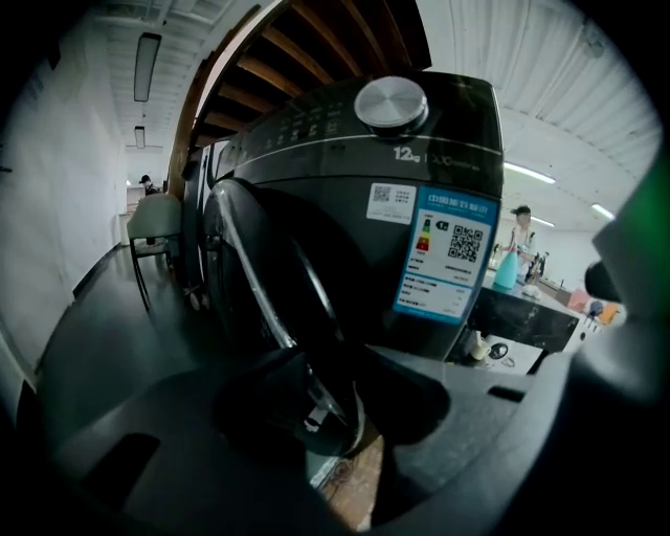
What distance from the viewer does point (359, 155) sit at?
13.1 centimetres

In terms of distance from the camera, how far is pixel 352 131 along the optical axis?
0.420 feet

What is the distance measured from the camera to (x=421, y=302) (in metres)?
0.129

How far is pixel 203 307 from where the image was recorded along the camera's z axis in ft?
2.836

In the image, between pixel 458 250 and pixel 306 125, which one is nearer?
pixel 458 250

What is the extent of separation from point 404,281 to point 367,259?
39 millimetres

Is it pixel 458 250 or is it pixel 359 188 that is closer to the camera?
pixel 458 250

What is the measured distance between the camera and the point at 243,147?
230 mm

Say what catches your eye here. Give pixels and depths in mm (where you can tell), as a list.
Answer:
- round door (261, 294)
- blue-edged energy label (447, 250): 113 mm

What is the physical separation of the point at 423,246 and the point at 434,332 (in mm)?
82

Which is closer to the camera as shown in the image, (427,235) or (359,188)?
(427,235)

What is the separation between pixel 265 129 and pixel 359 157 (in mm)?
184

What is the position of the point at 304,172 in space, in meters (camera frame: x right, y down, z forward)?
(-0.033, -0.113, 0.165)

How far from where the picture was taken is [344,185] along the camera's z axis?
5.69 inches

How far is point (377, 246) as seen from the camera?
14.0 cm

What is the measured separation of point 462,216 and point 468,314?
0.282 ft

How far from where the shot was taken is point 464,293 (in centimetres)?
11.2

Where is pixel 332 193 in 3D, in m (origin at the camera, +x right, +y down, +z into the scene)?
(0.000, -0.078, 0.153)
